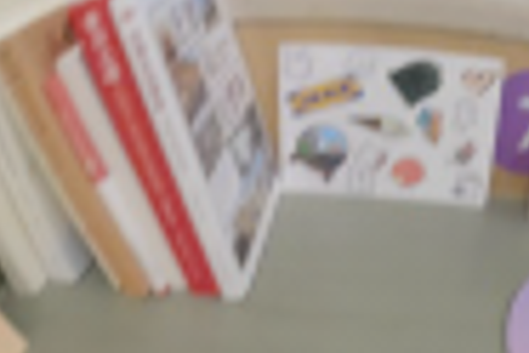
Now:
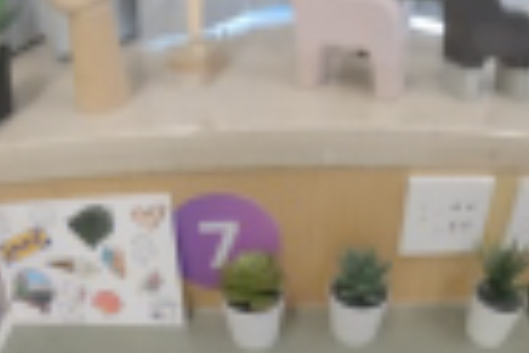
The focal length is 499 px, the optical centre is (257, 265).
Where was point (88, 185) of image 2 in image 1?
[421, 36]
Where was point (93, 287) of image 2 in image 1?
[397, 152]
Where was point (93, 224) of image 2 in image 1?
[418, 81]
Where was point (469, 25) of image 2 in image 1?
out of view
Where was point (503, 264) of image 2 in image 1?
out of view
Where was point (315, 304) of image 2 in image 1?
out of view
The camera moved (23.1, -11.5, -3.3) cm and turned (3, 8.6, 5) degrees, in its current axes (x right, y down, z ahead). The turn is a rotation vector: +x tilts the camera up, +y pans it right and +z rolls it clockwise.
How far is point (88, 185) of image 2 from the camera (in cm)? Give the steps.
In image 1: (421, 36)
Lens distortion: too large to triangulate
Depth by eye ~ 45.8 cm
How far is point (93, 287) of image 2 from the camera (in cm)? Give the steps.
In image 1: (397, 152)
Lens distortion: too large to triangulate
Depth by eye ~ 51.5 cm
